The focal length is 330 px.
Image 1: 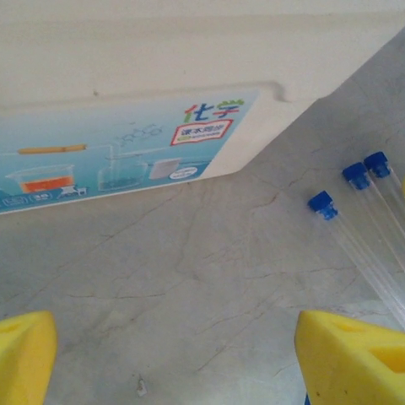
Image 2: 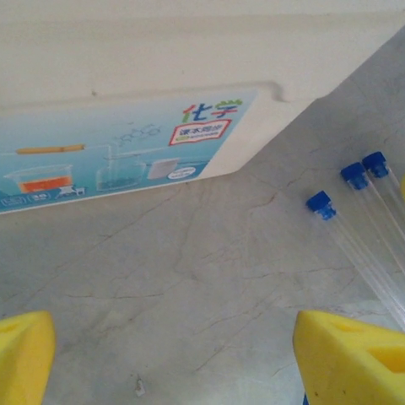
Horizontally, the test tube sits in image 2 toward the right.
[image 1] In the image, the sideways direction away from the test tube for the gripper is left.
